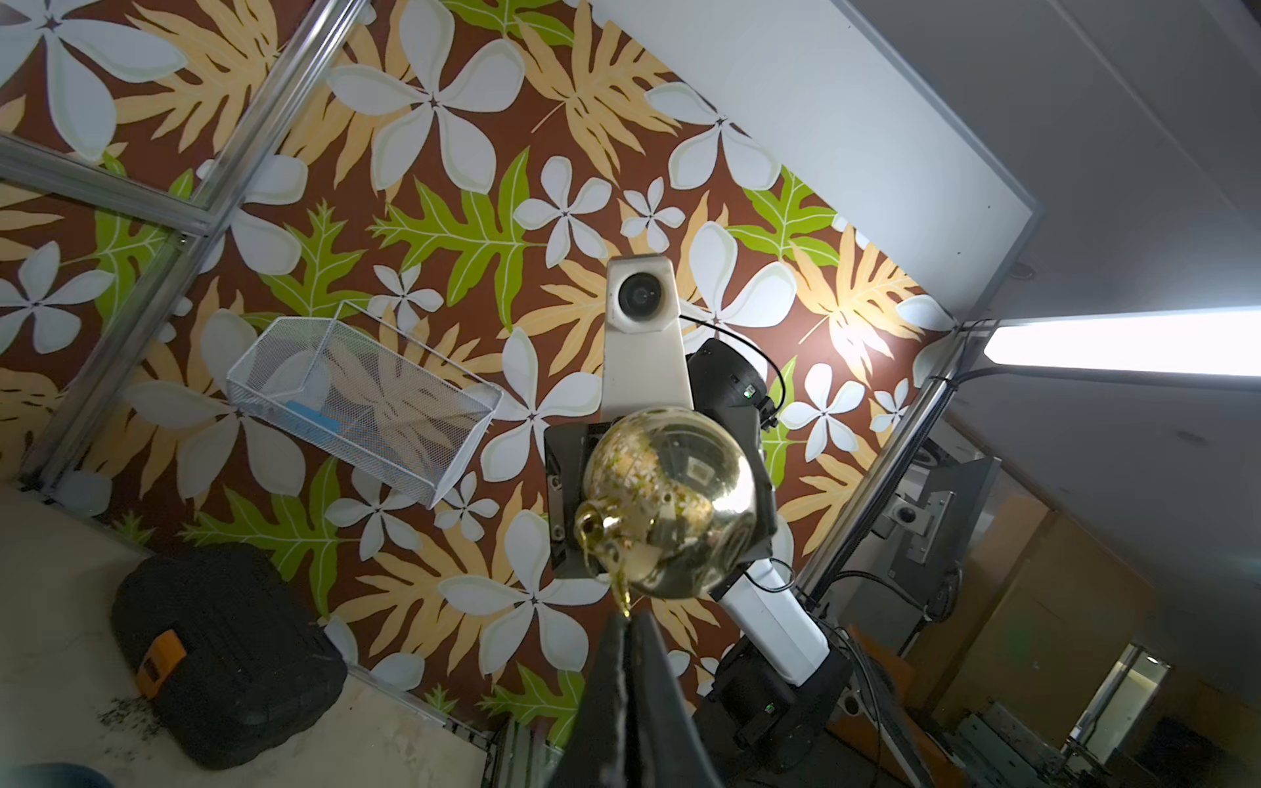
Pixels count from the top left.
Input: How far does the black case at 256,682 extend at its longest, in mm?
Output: Around 254 mm
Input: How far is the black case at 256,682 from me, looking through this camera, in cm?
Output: Around 46.7 cm
